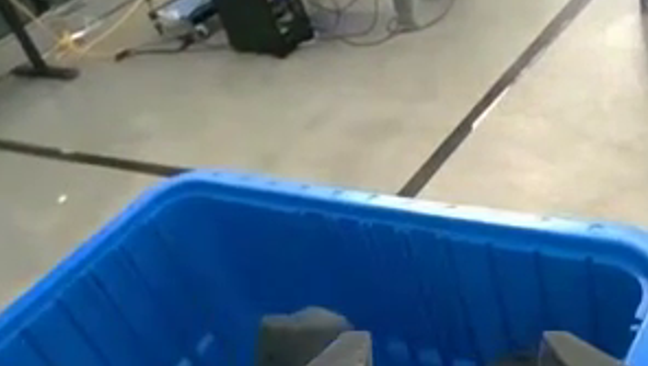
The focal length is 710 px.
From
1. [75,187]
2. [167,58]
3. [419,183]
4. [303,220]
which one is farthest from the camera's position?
[167,58]

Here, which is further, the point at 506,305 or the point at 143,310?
the point at 143,310

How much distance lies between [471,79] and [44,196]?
1896 mm

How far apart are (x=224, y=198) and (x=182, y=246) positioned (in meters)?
0.07

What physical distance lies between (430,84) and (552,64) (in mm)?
502

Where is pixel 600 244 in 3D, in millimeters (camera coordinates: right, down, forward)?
(158, 35, 394)

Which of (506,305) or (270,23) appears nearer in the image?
(506,305)

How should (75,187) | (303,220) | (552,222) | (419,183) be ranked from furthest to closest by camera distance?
(75,187) → (419,183) → (303,220) → (552,222)

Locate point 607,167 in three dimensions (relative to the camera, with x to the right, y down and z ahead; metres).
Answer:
(0.890, -0.050, 2.175)

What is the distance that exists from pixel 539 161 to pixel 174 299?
1884 mm

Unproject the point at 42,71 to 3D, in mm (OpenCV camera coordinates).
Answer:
(-1679, -663, 4585)

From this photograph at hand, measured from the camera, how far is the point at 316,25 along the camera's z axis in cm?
383.4

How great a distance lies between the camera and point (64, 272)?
0.57 meters

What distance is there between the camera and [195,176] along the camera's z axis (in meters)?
0.63

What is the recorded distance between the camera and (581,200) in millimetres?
2090

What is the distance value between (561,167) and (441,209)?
190.7 cm

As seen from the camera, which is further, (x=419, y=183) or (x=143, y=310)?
(x=419, y=183)

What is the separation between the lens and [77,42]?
16.400 ft

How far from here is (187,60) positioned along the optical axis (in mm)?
4111

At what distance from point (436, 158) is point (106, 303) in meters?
2.01

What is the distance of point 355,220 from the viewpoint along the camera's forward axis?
51.4 cm

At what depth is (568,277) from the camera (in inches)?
16.31

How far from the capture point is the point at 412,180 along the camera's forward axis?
2442mm
